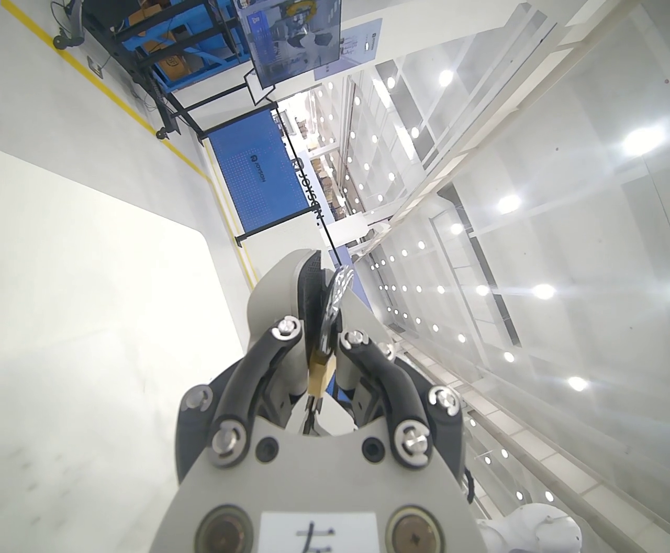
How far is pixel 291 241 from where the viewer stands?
327.4 centimetres

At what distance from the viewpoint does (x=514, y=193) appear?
14.289ft

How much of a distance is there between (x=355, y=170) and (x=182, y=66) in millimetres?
6126

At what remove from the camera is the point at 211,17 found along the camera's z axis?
1648 millimetres

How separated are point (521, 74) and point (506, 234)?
108.60 inches

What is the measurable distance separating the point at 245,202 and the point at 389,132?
15.044 feet

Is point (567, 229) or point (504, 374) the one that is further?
point (504, 374)

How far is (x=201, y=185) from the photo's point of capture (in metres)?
2.753

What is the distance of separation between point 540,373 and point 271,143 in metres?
6.951

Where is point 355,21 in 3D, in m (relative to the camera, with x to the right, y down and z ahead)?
(0.298, -2.545, 2.331)

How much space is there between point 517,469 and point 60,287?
8.676 meters

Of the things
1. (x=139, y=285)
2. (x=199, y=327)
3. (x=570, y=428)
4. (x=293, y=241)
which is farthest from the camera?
(x=570, y=428)

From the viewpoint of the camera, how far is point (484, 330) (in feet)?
20.817

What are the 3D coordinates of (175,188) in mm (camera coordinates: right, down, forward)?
(-1298, -765, 2118)

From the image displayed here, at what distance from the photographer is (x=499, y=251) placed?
5145 mm

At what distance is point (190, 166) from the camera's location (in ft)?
8.624

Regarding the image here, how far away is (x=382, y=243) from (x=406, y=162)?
3.231 metres

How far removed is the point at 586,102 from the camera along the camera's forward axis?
2.881 metres

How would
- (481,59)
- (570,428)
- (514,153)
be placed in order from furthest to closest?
(570,428) → (514,153) → (481,59)

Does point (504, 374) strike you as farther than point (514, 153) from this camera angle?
Yes

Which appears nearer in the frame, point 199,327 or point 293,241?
point 199,327

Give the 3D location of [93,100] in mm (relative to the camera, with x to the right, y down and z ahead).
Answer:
(-1402, -1069, 1377)

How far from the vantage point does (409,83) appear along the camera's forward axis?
4784 mm
